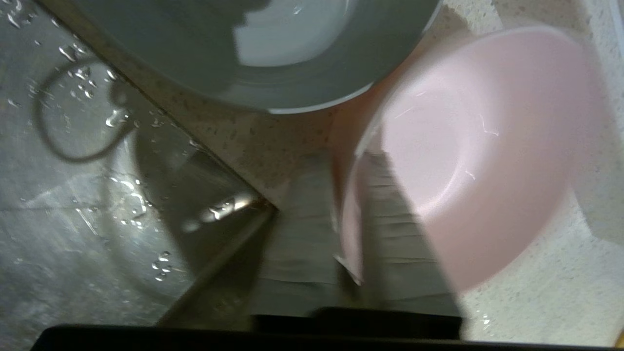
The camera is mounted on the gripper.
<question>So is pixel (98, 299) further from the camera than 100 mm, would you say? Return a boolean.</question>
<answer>true</answer>
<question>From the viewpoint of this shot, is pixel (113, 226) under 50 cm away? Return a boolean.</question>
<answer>true</answer>
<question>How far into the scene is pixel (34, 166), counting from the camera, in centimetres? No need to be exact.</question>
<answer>roughly 29 cm</answer>
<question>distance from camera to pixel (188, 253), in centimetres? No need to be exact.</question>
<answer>roughly 34 cm</answer>
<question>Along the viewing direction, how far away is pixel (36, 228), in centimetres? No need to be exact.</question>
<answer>roughly 30 cm</answer>
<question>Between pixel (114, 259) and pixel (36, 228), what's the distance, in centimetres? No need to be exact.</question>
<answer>roughly 8 cm</answer>
